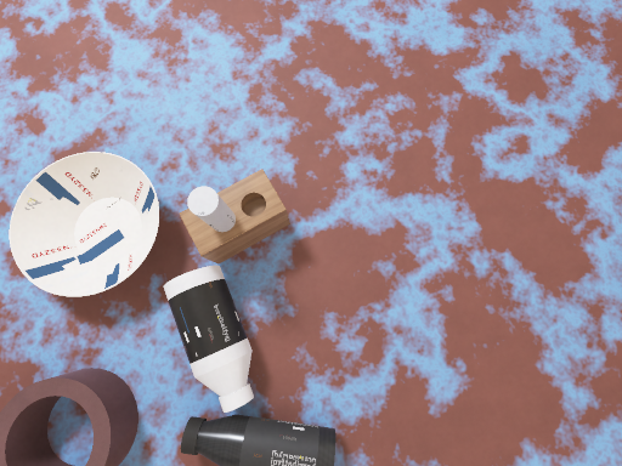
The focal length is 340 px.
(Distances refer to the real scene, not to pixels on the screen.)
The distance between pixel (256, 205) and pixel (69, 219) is 217 millimetres.
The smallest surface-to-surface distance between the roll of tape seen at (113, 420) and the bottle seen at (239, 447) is 57 millimetres.
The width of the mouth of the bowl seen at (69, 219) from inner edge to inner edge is 147 millimetres.
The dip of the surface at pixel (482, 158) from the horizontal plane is 0 deg.
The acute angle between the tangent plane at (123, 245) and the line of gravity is 90 deg.
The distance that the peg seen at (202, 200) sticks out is 60 millimetres.
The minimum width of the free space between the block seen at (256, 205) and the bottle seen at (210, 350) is 8 millimetres.
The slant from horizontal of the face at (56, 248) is 46 deg.
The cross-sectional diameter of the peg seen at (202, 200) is 24 millimetres.
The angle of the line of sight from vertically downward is 12 deg.
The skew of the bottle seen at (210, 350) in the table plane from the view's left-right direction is 66 deg.
